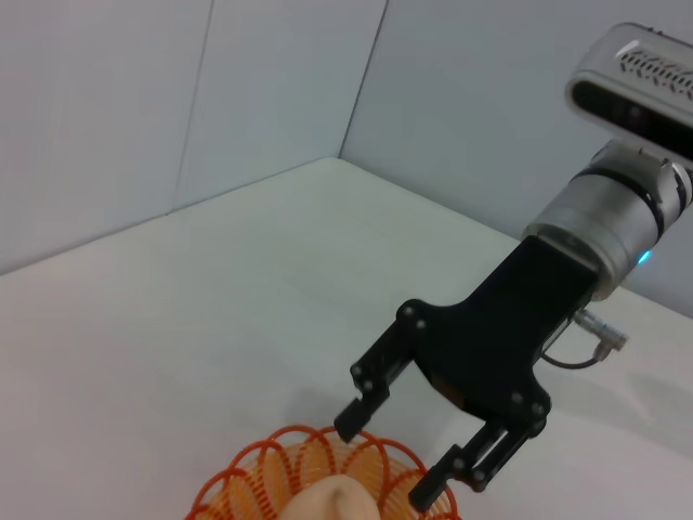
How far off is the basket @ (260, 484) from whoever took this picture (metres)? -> About 0.364 metres.
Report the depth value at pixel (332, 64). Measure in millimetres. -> It's about 867 millimetres away.
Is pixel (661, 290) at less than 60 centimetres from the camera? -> no
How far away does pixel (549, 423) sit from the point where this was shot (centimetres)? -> Estimated at 57.5 centimetres.
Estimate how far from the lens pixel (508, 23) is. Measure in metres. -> I'd estimate 0.891 metres.
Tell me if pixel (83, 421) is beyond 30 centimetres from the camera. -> yes
